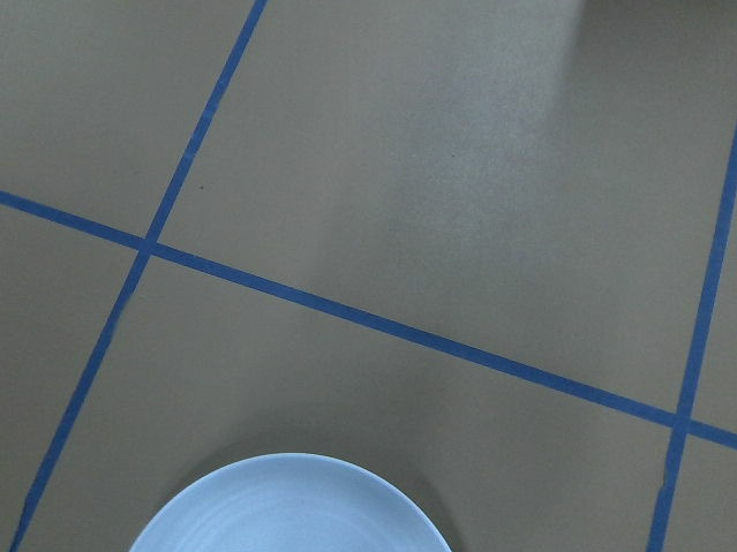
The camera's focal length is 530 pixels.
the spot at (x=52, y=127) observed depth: 16.9 inches.
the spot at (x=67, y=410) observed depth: 14.9 inches.
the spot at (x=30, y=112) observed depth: 17.0 inches.
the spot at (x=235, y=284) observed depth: 15.6 inches.
